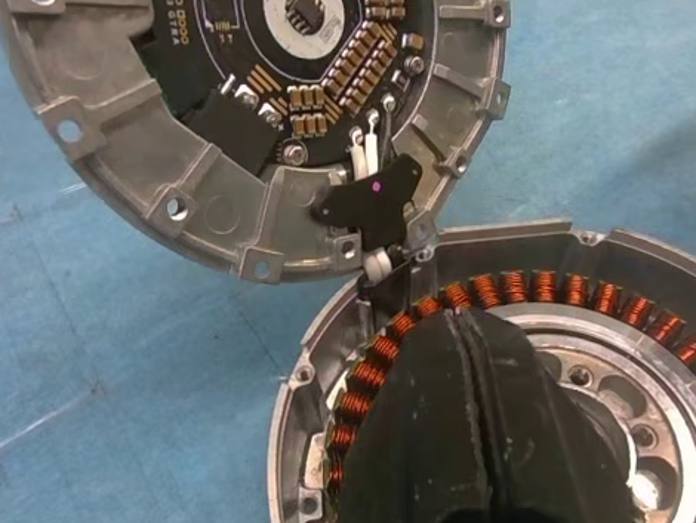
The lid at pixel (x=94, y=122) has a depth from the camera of 8.4 cm.
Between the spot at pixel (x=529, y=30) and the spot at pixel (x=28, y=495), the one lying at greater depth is the spot at pixel (x=529, y=30).
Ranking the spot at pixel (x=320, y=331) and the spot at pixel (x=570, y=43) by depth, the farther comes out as the spot at pixel (x=570, y=43).
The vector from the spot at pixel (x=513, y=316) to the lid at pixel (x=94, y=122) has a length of 7.9 cm.
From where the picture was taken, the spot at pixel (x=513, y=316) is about 11.3 cm away.
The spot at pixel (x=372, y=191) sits 11.1 cm from the camera.
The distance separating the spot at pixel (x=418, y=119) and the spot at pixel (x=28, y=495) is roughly 11.5 cm.
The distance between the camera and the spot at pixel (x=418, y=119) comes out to 11.7 cm.
